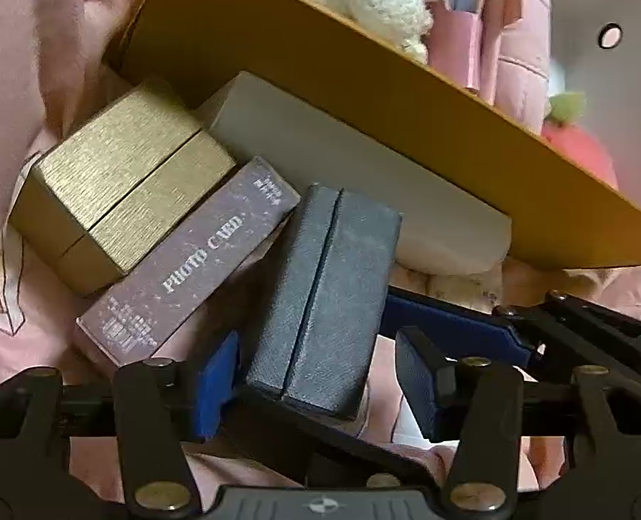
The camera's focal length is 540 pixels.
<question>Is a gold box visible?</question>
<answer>Yes.</answer>
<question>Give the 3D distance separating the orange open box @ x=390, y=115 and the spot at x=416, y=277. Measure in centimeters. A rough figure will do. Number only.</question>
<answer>12</answer>
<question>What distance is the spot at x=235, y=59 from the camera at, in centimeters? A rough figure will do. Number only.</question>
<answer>17</answer>
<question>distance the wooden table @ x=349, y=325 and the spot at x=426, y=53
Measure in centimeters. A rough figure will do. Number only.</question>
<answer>Not in frame.</answer>
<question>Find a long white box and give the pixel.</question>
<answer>x=356, y=173</answer>
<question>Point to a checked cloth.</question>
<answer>Not in this picture.</answer>
